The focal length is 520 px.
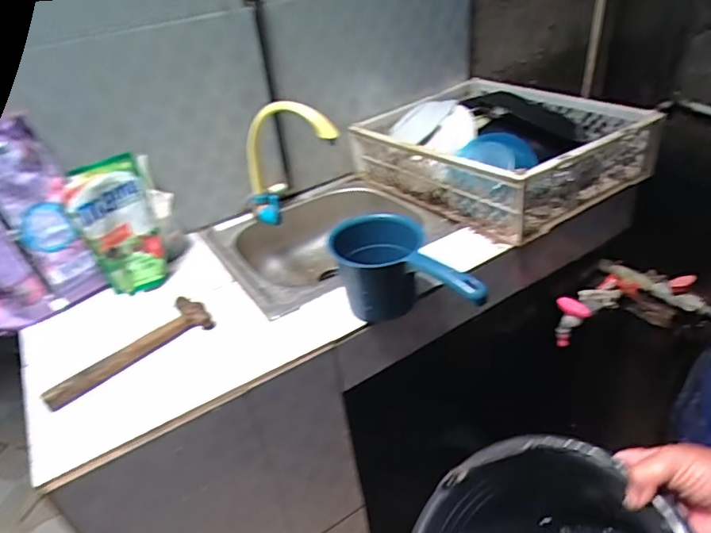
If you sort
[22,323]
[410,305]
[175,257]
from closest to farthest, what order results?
[410,305] → [22,323] → [175,257]

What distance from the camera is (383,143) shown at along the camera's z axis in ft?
3.463

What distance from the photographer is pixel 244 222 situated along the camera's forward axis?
1099mm

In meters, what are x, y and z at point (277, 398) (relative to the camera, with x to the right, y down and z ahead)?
(-0.114, 0.193, 0.751)

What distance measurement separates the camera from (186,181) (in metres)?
1.035

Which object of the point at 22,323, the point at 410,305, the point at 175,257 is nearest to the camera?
the point at 410,305

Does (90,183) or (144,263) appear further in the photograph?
(144,263)

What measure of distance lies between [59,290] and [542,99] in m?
0.991

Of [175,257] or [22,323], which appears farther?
[175,257]

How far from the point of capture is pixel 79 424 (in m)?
0.680

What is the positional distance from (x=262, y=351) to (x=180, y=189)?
17.16 inches

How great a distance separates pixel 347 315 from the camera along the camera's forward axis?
79.9 centimetres

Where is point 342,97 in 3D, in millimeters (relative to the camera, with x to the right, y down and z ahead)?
(-26, -341, 1042)

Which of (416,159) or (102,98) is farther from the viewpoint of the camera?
(416,159)

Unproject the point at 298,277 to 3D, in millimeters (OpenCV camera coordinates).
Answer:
(-123, 23, 1119)

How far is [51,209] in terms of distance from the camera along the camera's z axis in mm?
855

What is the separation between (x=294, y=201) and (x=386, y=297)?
1.726 feet

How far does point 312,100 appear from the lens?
106.8 cm

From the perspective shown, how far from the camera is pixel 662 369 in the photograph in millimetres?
1155

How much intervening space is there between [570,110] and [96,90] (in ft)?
2.865

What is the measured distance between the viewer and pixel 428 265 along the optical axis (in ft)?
2.203

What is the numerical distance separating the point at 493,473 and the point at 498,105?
0.680 meters

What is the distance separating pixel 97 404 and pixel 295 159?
710 millimetres
